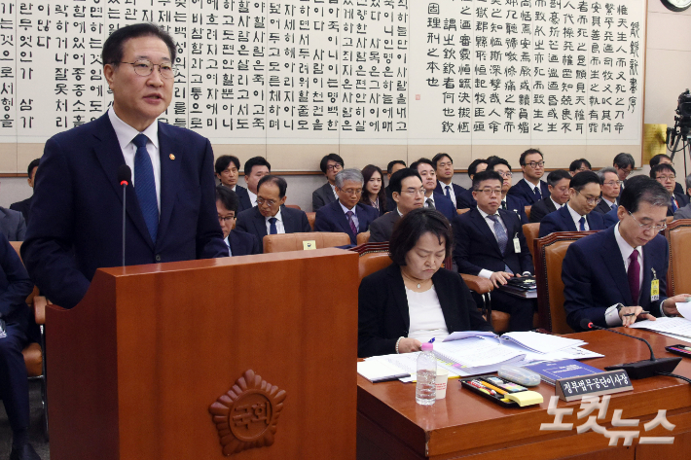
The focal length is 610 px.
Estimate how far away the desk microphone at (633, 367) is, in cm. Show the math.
Edges: (580, 323), (681, 358)
Physical span parallel to the image plane ≈ 27.3 cm
Span in the image = √((681 - 580)² + (358 - 323)²) = 107 px
Distance = focal length · physical span / span in the image = 610 · 27.3 / 107 = 155.6 cm
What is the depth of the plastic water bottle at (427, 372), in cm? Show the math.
Edges: (427, 342), (425, 405)
Physical span parallel to the image plane ≈ 14.1 cm
Span in the image = √((427 - 425)² + (405 - 342)²) = 63 px
Distance = focal length · physical span / span in the image = 610 · 14.1 / 63 = 136.5 cm
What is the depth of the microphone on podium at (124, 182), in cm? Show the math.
Edges: (124, 164), (124, 266)
Physical span parallel to the image plane ≈ 19.3 cm
Span in the image = 266 - 164 = 102 px
Distance = focal length · physical span / span in the image = 610 · 19.3 / 102 = 115.4 cm
